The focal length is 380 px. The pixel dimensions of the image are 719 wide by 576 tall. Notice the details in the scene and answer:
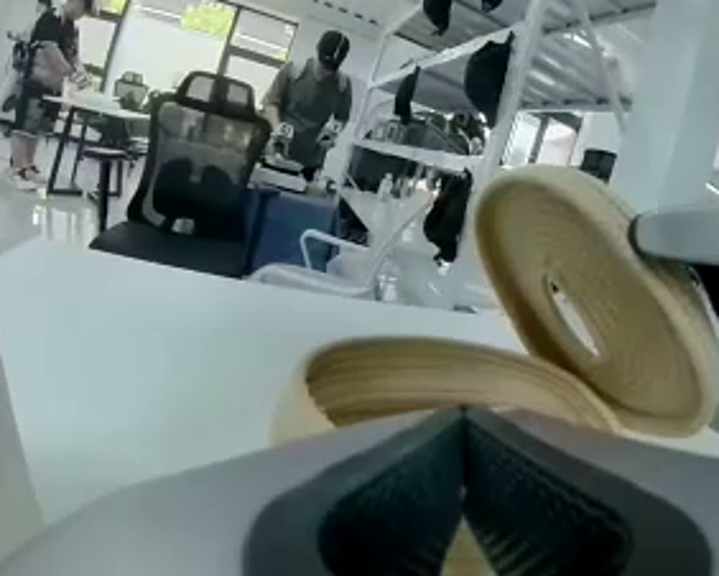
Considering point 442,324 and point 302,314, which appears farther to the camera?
point 442,324

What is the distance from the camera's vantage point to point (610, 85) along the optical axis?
92.2cm

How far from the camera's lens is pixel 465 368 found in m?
0.259

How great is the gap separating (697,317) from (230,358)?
0.354 metres

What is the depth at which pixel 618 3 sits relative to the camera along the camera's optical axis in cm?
101.7

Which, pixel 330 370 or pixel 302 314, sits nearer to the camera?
pixel 330 370

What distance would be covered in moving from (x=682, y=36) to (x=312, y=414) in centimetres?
135.6

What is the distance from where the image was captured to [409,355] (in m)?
0.256

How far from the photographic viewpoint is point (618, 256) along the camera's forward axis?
16.9cm

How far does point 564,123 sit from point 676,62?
5058mm

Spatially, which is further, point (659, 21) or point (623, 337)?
point (659, 21)

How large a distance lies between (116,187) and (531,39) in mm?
3712

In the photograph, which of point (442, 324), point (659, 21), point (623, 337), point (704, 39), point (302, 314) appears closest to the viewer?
point (623, 337)

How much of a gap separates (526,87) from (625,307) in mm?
1572

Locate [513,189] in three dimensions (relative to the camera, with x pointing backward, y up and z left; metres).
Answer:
(-0.232, 0.063, -0.100)

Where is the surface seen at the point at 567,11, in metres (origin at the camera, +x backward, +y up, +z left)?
(-1.250, 1.223, -0.880)

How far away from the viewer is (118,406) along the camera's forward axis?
26.3 centimetres

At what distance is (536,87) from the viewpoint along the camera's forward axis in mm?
1353

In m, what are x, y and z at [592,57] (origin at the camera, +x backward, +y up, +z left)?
(-0.903, 0.711, -0.705)

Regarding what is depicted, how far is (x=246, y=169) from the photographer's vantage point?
5.389ft

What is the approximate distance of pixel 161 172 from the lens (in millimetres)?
1531

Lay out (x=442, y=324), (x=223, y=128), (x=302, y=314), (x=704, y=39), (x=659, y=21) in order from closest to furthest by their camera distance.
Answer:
(x=302, y=314) < (x=442, y=324) < (x=704, y=39) < (x=659, y=21) < (x=223, y=128)

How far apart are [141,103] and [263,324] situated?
588.7 cm
